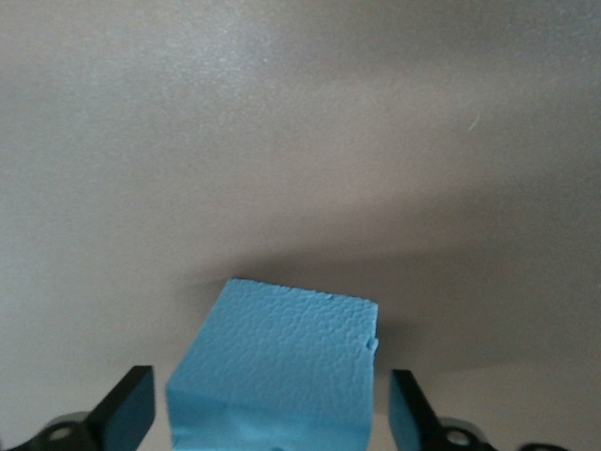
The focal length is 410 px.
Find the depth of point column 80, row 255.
Around 16.5 cm
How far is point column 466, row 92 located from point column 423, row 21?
Around 2.3 cm
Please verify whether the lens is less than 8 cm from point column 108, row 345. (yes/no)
No
